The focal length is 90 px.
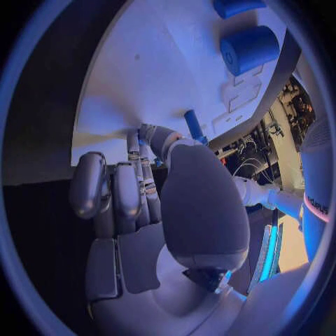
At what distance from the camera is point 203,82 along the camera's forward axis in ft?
0.318

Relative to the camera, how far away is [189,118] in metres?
0.121

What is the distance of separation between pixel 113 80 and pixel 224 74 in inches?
5.32

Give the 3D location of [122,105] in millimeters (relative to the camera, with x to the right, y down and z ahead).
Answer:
(-50, -57, 91)

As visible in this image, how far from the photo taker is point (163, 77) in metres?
0.080

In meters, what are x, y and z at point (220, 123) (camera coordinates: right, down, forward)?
(0.139, -0.090, 0.205)

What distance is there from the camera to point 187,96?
115mm

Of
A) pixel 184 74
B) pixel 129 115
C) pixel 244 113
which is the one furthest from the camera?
pixel 244 113

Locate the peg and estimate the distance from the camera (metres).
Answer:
(194, 126), 0.118 metres

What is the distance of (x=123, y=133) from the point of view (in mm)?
133

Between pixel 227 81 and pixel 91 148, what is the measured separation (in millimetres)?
228

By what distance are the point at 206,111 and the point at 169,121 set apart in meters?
0.076

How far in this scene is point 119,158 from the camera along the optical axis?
0.198m

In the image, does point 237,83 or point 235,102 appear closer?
point 237,83

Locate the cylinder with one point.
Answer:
(250, 49)

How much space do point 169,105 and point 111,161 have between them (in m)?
0.162

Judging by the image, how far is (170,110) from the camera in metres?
0.129

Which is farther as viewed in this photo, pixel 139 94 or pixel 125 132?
pixel 125 132

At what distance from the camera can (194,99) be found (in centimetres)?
12.3
